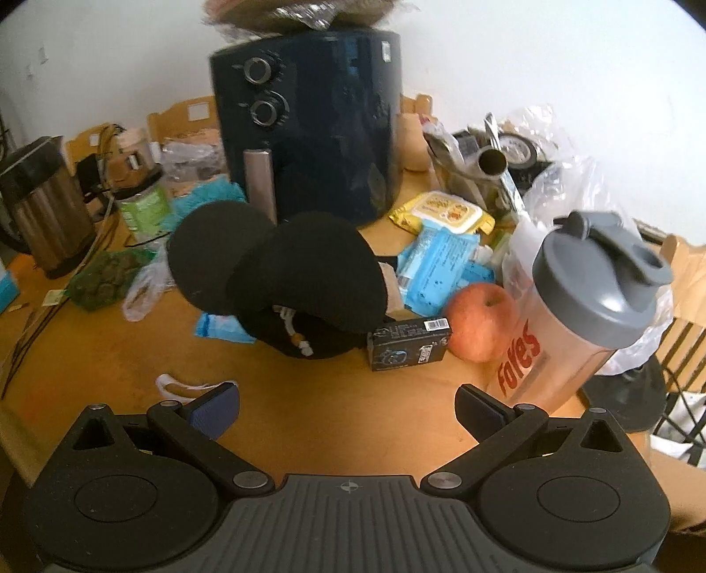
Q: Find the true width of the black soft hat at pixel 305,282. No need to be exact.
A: 0.12 m
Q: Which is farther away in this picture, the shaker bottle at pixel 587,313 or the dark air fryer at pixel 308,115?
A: the dark air fryer
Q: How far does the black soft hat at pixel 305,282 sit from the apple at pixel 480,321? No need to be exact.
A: 0.15 m
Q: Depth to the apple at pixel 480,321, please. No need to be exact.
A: 0.27 m
